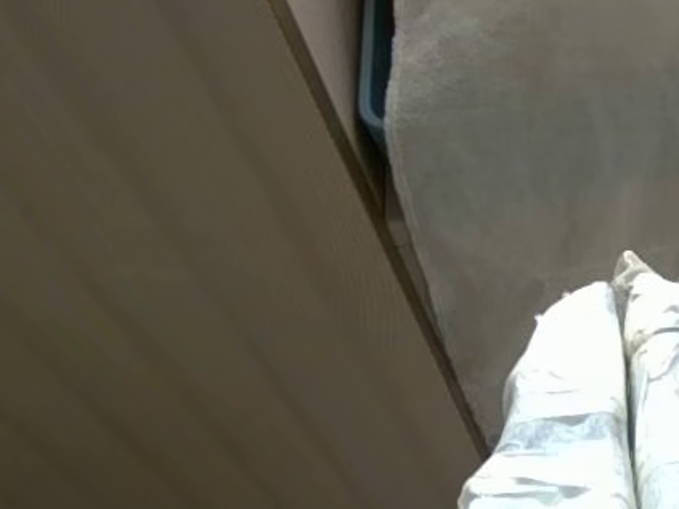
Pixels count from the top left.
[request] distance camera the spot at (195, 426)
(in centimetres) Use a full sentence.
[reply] As far as I can tell, the spot at (195, 426) is 51.1 cm from the camera.
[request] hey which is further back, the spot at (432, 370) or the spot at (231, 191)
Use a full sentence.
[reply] Between the spot at (432, 370) and the spot at (231, 191), the one lying at greater depth is the spot at (432, 370).
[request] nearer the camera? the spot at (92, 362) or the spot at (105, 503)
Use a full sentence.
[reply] Between the spot at (92, 362) and the spot at (105, 503), the one that comes first in depth is the spot at (92, 362).
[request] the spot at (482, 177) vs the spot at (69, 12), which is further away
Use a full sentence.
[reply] In terms of distance to the camera, between the spot at (482, 177) and the spot at (69, 12) the larger belongs to the spot at (482, 177).
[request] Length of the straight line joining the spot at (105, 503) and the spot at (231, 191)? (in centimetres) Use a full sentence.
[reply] Measured point to point, the spot at (105, 503) and the spot at (231, 191) are 26.2 cm apart.
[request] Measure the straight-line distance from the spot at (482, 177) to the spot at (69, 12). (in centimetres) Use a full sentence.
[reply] The spot at (482, 177) and the spot at (69, 12) are 15.1 cm apart.
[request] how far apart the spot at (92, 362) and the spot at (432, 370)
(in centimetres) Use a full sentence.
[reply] The distance separating the spot at (92, 362) and the spot at (432, 370) is roughly 14.8 cm.
